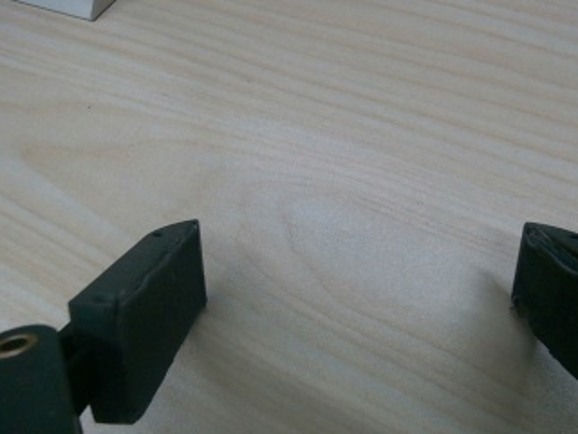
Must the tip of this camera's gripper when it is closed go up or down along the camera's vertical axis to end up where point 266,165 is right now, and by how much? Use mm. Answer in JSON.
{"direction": "up", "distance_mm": 23}

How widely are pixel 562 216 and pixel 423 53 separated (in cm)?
7.8

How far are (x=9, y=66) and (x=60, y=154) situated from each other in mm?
53

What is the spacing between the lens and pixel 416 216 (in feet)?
0.367

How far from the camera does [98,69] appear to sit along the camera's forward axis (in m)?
0.151

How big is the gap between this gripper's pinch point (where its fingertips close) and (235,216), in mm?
35

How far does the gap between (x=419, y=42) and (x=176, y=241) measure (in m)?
0.123

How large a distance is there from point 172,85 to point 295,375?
10.8 cm

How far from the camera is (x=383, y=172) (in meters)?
0.120

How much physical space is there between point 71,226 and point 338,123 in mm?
87

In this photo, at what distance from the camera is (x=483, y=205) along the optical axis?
112mm

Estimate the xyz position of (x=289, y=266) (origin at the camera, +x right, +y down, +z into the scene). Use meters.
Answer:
(0.001, 0.014, 0.108)

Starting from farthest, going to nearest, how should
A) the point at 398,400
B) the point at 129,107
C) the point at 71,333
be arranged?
the point at 129,107 → the point at 398,400 → the point at 71,333

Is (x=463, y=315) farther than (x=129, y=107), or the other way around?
(x=129, y=107)

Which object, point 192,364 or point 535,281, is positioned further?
point 192,364

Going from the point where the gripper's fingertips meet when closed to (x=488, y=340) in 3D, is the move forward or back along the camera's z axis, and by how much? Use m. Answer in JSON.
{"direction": "back", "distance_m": 0.017}

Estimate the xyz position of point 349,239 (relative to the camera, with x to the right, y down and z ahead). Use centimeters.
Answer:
(1.7, 0.6, 11.0)

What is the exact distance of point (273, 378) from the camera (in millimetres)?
94

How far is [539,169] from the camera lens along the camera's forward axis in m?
0.116

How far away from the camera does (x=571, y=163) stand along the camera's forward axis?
11.6 centimetres

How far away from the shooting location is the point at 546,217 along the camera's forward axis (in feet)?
0.356

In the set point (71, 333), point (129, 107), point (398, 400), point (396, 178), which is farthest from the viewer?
point (129, 107)

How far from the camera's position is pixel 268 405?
0.091 m

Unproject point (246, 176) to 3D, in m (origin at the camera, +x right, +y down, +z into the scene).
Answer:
(-0.013, -0.013, 0.123)

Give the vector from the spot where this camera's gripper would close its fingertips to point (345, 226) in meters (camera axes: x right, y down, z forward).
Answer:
(-0.002, -0.004, 0.001)
